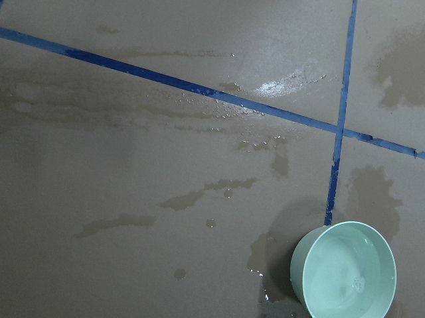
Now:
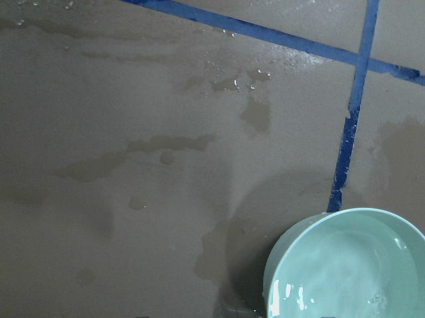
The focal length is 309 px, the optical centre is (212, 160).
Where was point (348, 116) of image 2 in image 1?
[333, 165]
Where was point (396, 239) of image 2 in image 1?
[366, 240]
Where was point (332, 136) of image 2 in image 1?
[324, 177]
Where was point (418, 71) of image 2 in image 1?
[371, 136]
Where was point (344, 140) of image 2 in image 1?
[332, 180]
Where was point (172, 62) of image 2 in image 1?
[229, 132]
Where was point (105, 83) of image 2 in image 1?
[190, 146]
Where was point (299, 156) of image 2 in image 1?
[306, 190]
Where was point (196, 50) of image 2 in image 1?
[244, 125]
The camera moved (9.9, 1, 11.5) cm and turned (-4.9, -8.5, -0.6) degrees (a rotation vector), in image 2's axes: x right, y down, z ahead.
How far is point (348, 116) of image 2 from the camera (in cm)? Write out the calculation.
Match in image 1: (333, 165)
Lens distortion: small
Corrected for the turn = (333, 165) rotated by (4.9, 8.5, 0.6) degrees = (390, 139)
Disparity in x = 390 − 348 = 42 px
Pixels from centre = 390 − 212 = 178 px
Depth = (focal length × move right − pixels from centre × move ahead) / disparity = (309 × 9.9 − 178 × 11.5) / 42 = (3059.1 − 2047) / 42 = 1012.1 / 42 = 24.1 cm
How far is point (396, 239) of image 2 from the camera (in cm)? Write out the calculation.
Match in image 1: (366, 240)
Lens distortion: small
Corrected for the turn = (366, 240) rotated by (4.9, 8.5, 0.6) degrees = (424, 220)
Disparity in x = 424 − 396 = 28 px
Pixels from centre = 424 − 212 = 212 px
Depth = (focal length × move right − pixels from centre × move ahead) / disparity = (309 × 9.9 − 212 × 11.5) / 28 = (3059.1 − 2438) / 28 = 621.1 / 28 = 22.2 cm
